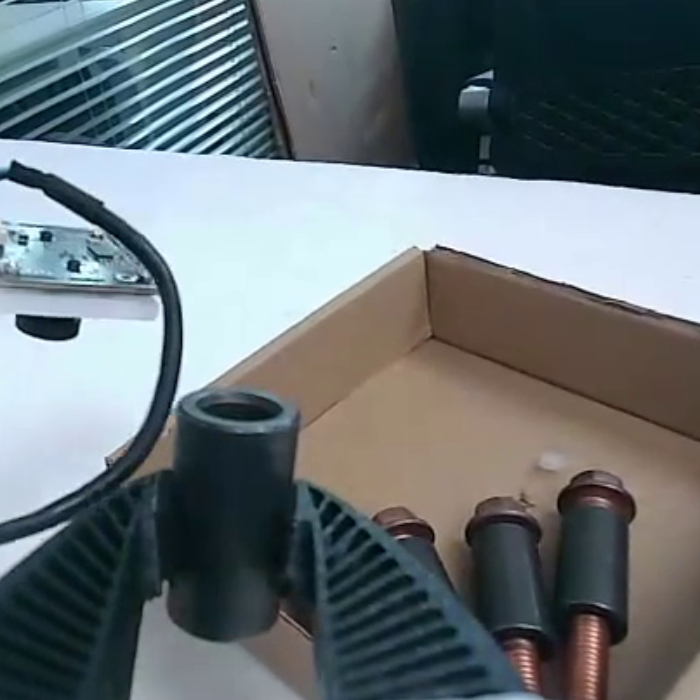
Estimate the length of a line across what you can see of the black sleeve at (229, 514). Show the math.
Real size: about 1.8 cm
Opposite edges: (178, 512), (293, 518)
Apparent size = sqrt((293 - 178)^2 + (518 - 512)^2) = 115 px
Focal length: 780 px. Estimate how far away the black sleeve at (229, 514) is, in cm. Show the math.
Distance = focal length * real size / apparent size = 780 * 1.8 / 115 = 12.2 cm
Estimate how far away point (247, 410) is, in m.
0.131
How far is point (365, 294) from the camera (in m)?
0.314
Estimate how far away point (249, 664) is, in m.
0.245
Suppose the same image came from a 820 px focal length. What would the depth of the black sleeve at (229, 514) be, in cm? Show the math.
Distance = focal length * real size / apparent size = 820 * 1.8 / 115 = 12.8 cm
